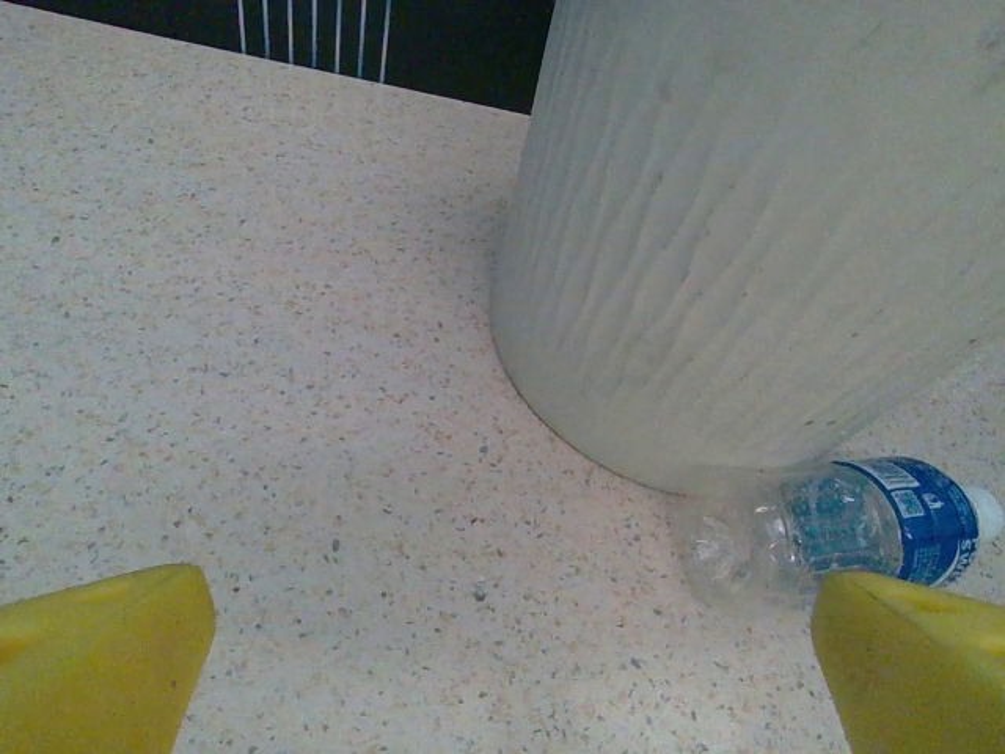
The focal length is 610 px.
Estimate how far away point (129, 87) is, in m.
0.425
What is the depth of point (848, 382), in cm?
22.9
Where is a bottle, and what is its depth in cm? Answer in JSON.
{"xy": [762, 541], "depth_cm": 28.0}
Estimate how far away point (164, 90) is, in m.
0.433
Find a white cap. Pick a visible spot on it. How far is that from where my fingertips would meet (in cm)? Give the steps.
Where the fingertips would meet: pixel (510, 600), depth ≈ 9.3 cm
White cap: pixel (990, 511), depth ≈ 28.3 cm
Ahead = object depth − fingertip depth = 28.3 − 9.3 = 19.0 cm
Right of the fingertips ≈ 22.7 cm
Down from the fingertips ≈ 2.9 cm
Distance = √(ahead² + right² + down²) = √(19.0² + 22.7² + 2.9²) = 29.7 cm
